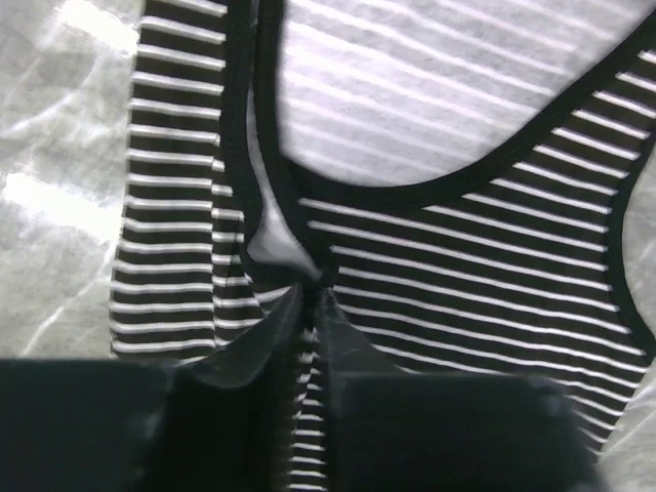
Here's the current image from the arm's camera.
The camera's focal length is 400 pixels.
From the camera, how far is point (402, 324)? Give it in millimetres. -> 204 millimetres
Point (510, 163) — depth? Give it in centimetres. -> 18.7 centimetres
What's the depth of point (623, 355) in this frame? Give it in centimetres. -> 22.4 centimetres
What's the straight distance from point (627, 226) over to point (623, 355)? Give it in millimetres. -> 74 millimetres
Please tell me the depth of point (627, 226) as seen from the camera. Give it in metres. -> 0.208 metres
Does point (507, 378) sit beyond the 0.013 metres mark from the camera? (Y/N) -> Y
